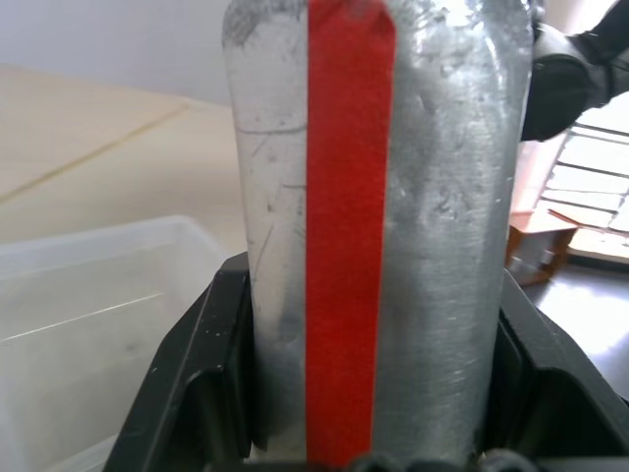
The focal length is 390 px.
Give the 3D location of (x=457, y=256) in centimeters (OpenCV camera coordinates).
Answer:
(2.1, 0.3, 5.5)

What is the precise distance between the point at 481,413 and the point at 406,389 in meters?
0.017

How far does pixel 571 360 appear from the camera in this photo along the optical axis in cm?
5.7

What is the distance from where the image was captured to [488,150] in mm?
55

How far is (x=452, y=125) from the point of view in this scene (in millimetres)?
53

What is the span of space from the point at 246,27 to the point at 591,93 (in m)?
0.320

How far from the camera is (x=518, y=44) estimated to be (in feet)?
0.184

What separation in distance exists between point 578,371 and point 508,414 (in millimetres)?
12

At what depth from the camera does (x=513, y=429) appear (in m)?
0.060

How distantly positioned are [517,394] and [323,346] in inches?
1.20

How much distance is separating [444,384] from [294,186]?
38 millimetres

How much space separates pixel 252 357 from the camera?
0.067m

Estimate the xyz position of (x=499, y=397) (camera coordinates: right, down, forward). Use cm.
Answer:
(3.0, 2.6, 6.2)

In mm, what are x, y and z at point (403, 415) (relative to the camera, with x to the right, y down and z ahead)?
(14, 27, 58)

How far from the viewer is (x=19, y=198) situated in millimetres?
294

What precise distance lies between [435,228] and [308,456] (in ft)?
0.137

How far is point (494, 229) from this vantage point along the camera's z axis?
58mm

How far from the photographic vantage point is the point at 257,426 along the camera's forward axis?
6.8cm
